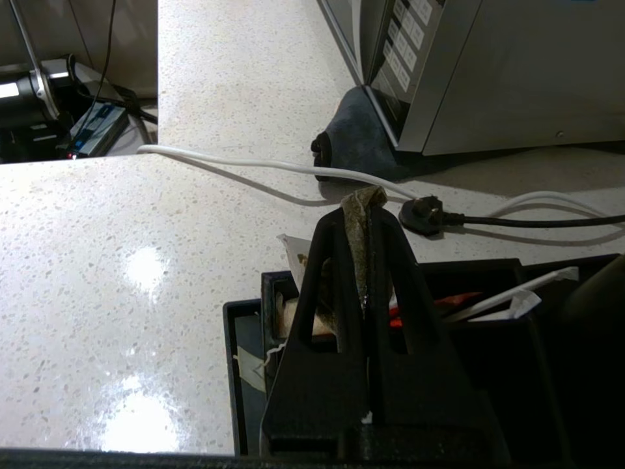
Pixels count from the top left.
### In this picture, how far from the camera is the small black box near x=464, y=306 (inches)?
9.8 in

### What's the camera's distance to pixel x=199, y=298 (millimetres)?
323 mm

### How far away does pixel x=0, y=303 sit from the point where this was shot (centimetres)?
30.9 cm

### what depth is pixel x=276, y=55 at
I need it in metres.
0.544 m

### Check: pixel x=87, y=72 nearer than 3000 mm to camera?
yes

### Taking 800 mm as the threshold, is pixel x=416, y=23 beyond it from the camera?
no

